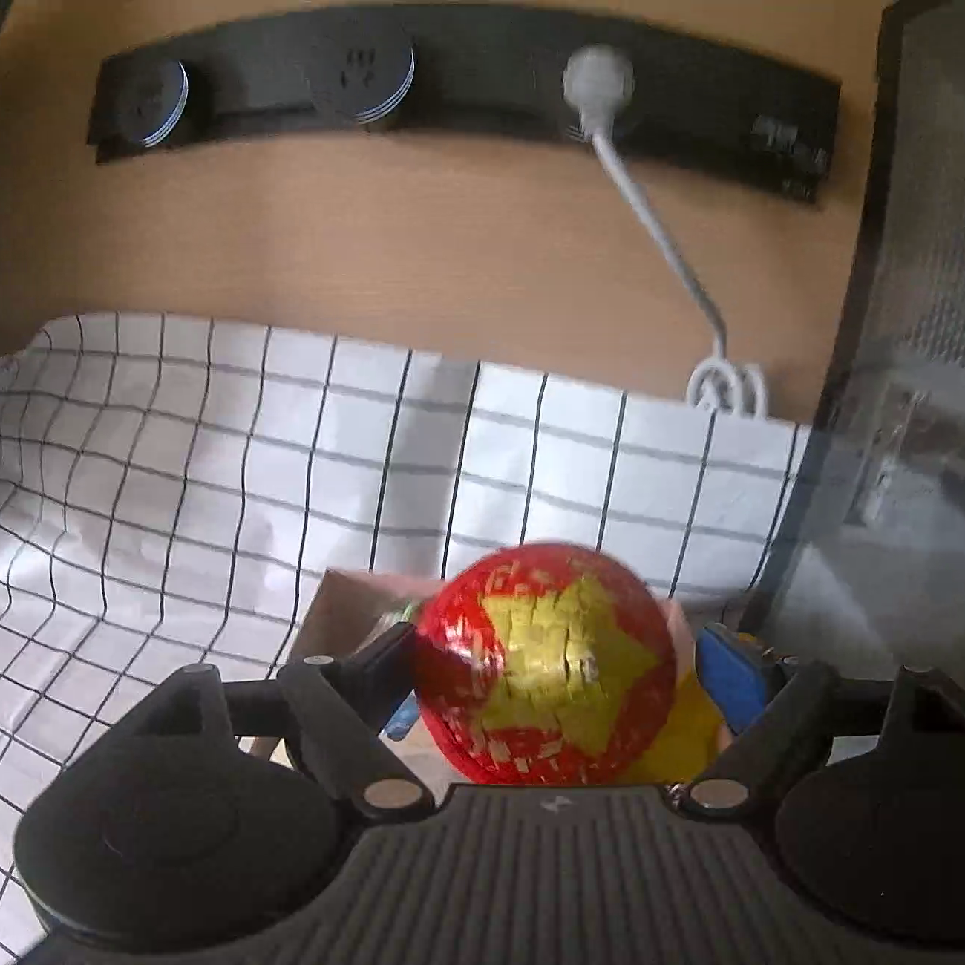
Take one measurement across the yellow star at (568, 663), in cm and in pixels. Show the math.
True size ~ 3.4 cm
Endpoints: (568, 741), (570, 584)
Size in the image = sqrt((570 - 568)**2 + (741 - 584)**2) = 157 px
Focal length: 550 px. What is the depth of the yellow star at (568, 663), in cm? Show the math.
Depth = focal length * true size / size in the image = 550 * 3.4 / 157 = 11.9 cm
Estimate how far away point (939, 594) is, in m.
0.161
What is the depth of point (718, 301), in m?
0.288
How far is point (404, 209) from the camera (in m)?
0.269
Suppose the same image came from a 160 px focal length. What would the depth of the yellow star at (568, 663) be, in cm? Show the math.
Depth = focal length * true size / size in the image = 160 * 3.4 / 157 = 3.5 cm
